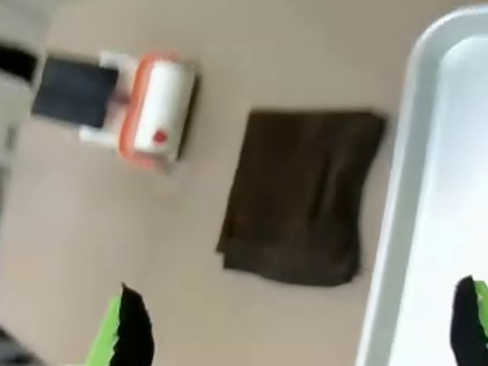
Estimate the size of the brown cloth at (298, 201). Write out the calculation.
Physical span ≈ 15.9 cm
Opposite edges: (284, 281), (315, 111)
Span in pixels = √((315 - 284)² + (281 - 111)²) = 173 px
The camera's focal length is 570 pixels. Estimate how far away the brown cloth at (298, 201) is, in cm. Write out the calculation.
Depth = focal length × physical span / span in pixels = 570 × 15.9 / 173 = 52.4 cm
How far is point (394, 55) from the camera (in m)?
0.499
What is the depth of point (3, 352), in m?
2.061
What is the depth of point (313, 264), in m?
0.477
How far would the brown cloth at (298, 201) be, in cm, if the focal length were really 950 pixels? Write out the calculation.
Depth = focal length × physical span / span in pixels = 950 × 15.9 / 173 = 87.3 cm
